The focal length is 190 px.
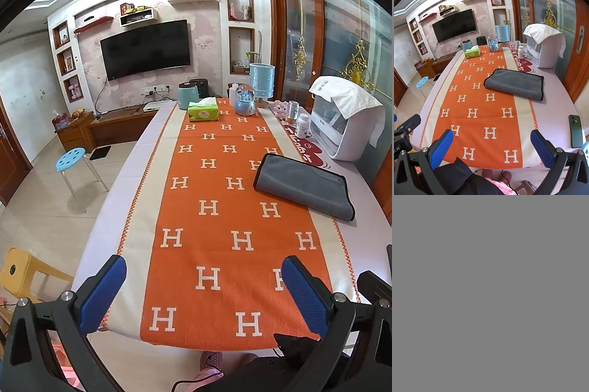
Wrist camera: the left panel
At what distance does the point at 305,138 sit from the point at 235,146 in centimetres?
33.3

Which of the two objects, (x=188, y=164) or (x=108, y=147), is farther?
(x=108, y=147)

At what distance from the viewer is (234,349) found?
225 millimetres

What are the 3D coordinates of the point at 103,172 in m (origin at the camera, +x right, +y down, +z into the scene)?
(-1.028, -0.278, 1.874)

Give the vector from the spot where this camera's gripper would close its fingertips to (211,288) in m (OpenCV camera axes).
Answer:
(0.023, 0.125, 0.178)

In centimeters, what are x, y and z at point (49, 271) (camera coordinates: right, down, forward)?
(-91.6, 44.9, 80.7)

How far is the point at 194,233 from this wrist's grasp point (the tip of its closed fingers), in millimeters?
267

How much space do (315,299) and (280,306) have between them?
10.61 inches

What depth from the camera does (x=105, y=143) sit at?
2274 millimetres

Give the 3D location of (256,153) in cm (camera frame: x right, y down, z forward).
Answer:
(20.1, -14.5, 58.5)

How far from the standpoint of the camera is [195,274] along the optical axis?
32.8cm

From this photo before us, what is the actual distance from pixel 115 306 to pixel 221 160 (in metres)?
0.489

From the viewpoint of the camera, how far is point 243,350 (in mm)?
224

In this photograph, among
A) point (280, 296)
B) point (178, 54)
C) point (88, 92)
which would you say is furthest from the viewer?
point (88, 92)

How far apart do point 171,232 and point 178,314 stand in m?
0.179

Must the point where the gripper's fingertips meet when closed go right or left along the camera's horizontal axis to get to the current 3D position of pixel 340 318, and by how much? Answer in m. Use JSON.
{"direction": "right", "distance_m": 0.055}

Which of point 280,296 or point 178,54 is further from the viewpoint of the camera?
point 178,54

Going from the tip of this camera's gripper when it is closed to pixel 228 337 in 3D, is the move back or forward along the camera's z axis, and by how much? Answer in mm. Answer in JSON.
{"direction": "forward", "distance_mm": 111}

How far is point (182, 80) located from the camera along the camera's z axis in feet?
6.593

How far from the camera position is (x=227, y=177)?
509mm

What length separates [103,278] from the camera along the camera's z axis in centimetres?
8.1

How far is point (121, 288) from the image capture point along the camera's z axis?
1.020ft

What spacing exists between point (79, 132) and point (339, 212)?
2.668 metres

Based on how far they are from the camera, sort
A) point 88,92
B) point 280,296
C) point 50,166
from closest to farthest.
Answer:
point 280,296 → point 88,92 → point 50,166

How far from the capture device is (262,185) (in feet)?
1.466

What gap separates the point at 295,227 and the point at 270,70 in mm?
805

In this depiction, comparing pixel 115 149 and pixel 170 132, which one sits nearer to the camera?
pixel 170 132
